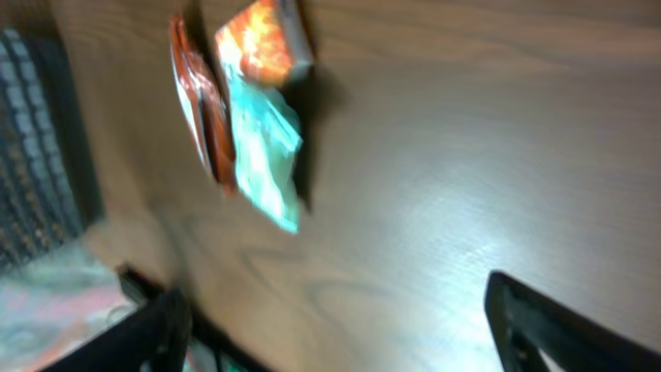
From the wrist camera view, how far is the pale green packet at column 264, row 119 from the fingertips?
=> I estimate 15.7 cm.
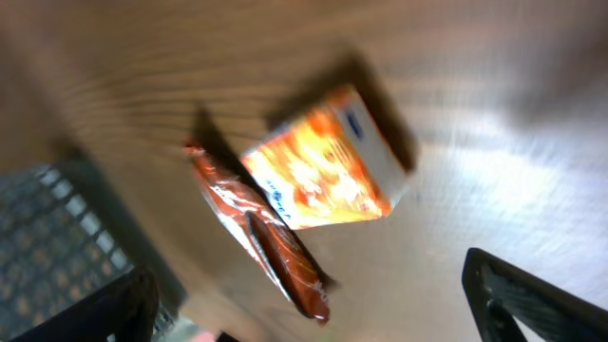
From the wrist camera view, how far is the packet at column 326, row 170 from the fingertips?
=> I estimate 4.9 cm.
